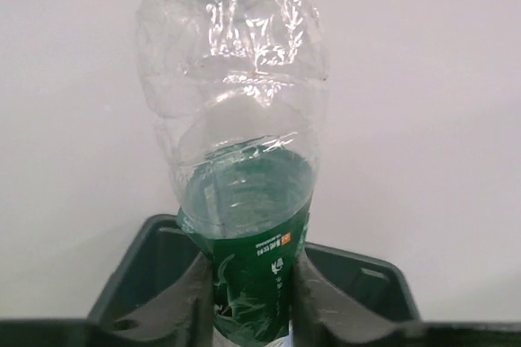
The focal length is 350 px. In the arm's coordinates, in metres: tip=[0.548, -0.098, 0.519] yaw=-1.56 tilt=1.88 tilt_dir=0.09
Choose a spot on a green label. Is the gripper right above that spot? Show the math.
Green label: pixel (251, 272)
Where the gripper would land: (255, 259)
Gap right in the picture: about -0.002 m
Gap up in the picture: about -0.018 m
Picture right, in the arm's axes = (cos(yaw), sin(yaw)) = (cos(-1.56), sin(-1.56)) = (0.011, -1.000)
Picture up, in the arm's axes = (-sin(yaw), cos(yaw)) = (1.000, 0.011)
Move = gap right * picture right + gap up * picture up = -0.002 * (0.011, -1.000) + (-0.018) * (1.000, 0.011) = (-0.018, 0.002) m
Target = tip + move = (0.548, -0.098) + (-0.018, 0.002) = (0.530, -0.096) m
Length of the move = sqrt((-0.018)^2 + 0.002^2) = 0.018 m
Lined up (within 0.02 m)? 0.018 < 0.02, so yes
